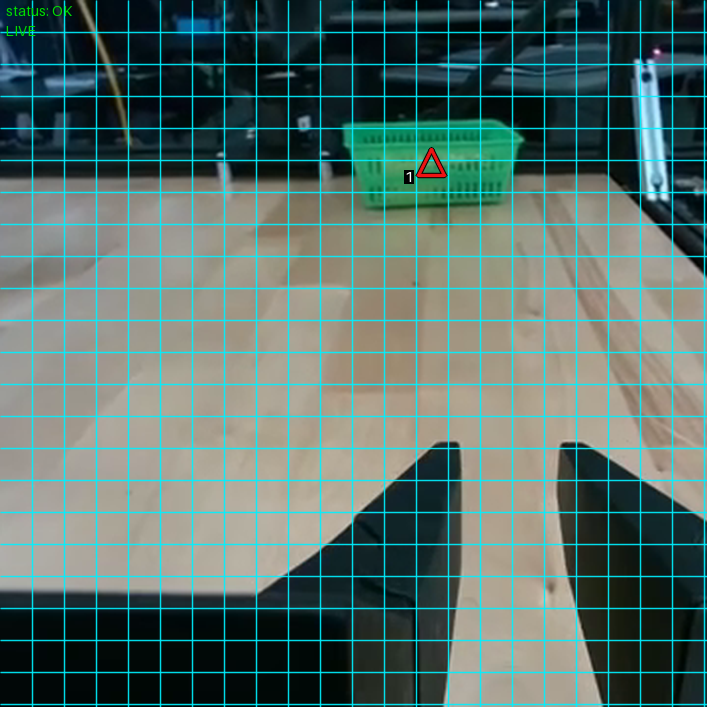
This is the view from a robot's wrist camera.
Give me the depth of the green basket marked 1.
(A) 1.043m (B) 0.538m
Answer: B
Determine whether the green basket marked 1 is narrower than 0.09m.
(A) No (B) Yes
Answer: A
